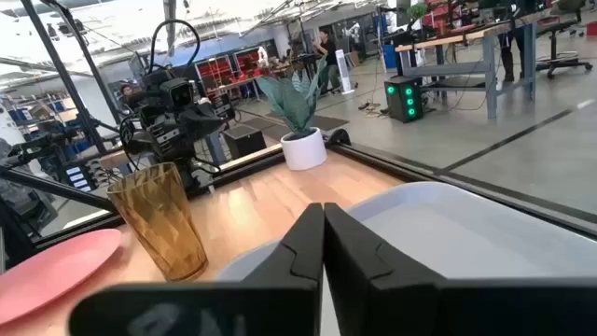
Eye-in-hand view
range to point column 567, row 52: 372.4 cm
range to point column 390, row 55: 469.4 cm
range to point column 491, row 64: 281.3 cm
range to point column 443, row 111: 343.4 cm
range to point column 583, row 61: 342.2 cm
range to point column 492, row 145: 234.9 cm
